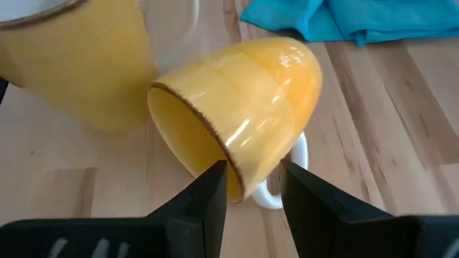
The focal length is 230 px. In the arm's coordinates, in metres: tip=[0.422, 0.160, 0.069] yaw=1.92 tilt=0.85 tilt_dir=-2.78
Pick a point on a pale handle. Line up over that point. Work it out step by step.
Pale handle: at (268, 201)
Spot straight below the gripper: (256, 170)
Offset right in the image ≈ 0.012 m
Offset up in the image ≈ -0.002 m
Image right, in the arm's axes = (cos(yaw), sin(yaw)) = (cos(1.92), sin(1.92)) = (-0.342, 0.940)
Image up, in the arm's axes = (-sin(yaw), cos(yaw)) = (-0.940, -0.342)
Move = offset right × image right + offset up × image up = 0.012 × (-0.342, 0.940) + (-0.002) × (-0.940, -0.342) = (-0.002, 0.012) m
New position = tip + move = (0.422, 0.160) + (-0.002, 0.012) = (0.420, 0.172) m
Length of the move = √((-0.002)² + 0.012²) = 0.012 m
Lined up before moving (within 0.02 m)? 0.012 < 0.02, so yes
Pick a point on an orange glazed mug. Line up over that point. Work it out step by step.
Orange glazed mug: at (232, 104)
Spot straight below the gripper: (256, 170)
Offset right in the image ≈ -0.011 m
Offset up in the image ≈ 0.028 m
Image right, in the arm's axes = (cos(yaw), sin(yaw)) = (cos(1.92), sin(1.92)) = (-0.342, 0.940)
Image up, in the arm's axes = (-sin(yaw), cos(yaw)) = (-0.940, -0.342)
Move = offset right × image right + offset up × image up = -0.011 × (-0.342, 0.940) + 0.028 × (-0.940, -0.342) = (-0.023, -0.020) m
New position = tip + move = (0.422, 0.160) + (-0.023, -0.020) = (0.399, 0.140) m
Length of the move = √((-0.023)² + (-0.020)²) = 0.030 m
Lined up before moving (within 0.02 m)? 0.030 ≥ 0.02, so no
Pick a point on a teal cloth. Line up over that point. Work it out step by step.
Teal cloth: at (362, 21)
Spot straight below the gripper: (256, 170)
Offset right in the image ≈ 0.123 m
Offset up in the image ≈ 0.179 m
Image right, in the arm's axes = (cos(yaw), sin(yaw)) = (cos(1.92), sin(1.92)) = (-0.342, 0.940)
Image up, in the arm's axes = (-sin(yaw), cos(yaw)) = (-0.940, -0.342)
Move = offset right × image right + offset up × image up = 0.123 × (-0.342, 0.940) + 0.179 × (-0.940, -0.342) = (-0.210, 0.054) m
New position = tip + move = (0.422, 0.160) + (-0.210, 0.054) = (0.212, 0.214) m
Length of the move = √((-0.210)² + 0.054²) = 0.217 m
Lined up before moving (within 0.02 m)? 0.217 ≥ 0.02, so no
